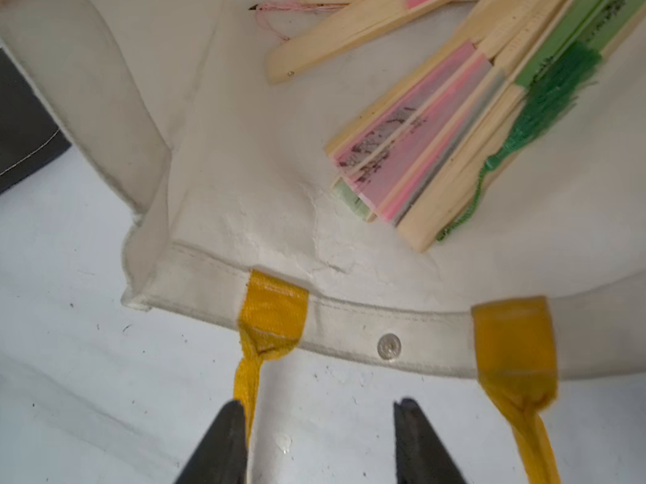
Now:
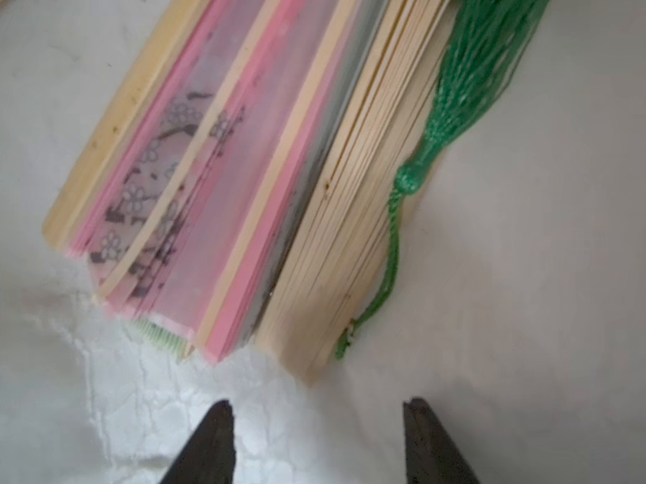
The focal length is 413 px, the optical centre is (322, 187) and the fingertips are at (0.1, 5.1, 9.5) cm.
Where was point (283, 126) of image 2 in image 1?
[442, 127]
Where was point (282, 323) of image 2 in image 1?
[411, 216]
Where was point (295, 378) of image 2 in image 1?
[412, 249]
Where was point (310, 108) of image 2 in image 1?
[455, 123]
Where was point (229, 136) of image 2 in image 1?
[418, 126]
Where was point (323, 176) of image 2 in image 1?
[455, 152]
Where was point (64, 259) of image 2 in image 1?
[329, 162]
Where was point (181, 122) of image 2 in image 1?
[398, 117]
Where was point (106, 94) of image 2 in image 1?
[371, 98]
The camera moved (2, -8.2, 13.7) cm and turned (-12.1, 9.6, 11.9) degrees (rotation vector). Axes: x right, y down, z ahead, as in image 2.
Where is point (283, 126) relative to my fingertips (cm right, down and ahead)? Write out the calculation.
Match in image 1: (442, 127)
Lens distortion: small
Corrected for the turn = (442, 127) rotated by (12.1, -9.6, -11.9) degrees = (351, 20)
Shift in y = 20 − 126 = -106 px
Pixels from centre = 20 − 187 = -167 px
Depth = (focal length × move down − pixels from centre × move ahead) ÷ shift = (413 × (-8.2) − (-167) × 13.7) ÷ (-106) = (-3386.6 − (-2287.9)) ÷ (-106) = -1098.7 ÷ (-106) = 10.4 cm
Right of the camera = (x − centre x) × depth ÷ focal length = (283 − 322) × 10.4 ÷ 413 = -1.0 cm
Down from the camera = (y − centre y) × depth ÷ focal length = (126 − 187) × 10.4 ÷ 413 = -1.5 cm
From the fingertips = (right, down, depth) − fingertips = (-1.0, -1.5, 10.4) − (0.1, 5.1, 9.5) = (-1.1, -6.6, 0.9) cm
Between the fingers? no
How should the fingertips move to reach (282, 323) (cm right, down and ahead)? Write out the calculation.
Match in image 1: (411, 216)
Lens distortion: small
Corrected for the turn = (411, 216) rotated by (12.1, -9.6, -11.9) degrees = (336, 117)
Shift in y = 117 − 323 = -206 px
Pixels from centre = 117 − 187 = -70 px
Depth = (focal length × move down − pixels from centre × move ahead) ÷ shift = (413 × (-8.2) − (-70) × 13.7) ÷ (-206) = (-3386.6 − (-959)) ÷ (-206) = -2427.6 ÷ (-206) = 11.8 cm
Right of the camera ≈ -1.1 cm
Down from the camera ≈ 3.6 cm
From the fingertips = (right, down, depth) − fingertips = (-1.1, 3.6, 11.8) − (0.1, 5.1, 9.5) = (-1.2, -1.5, 2.3) cm
Between the fingers? no
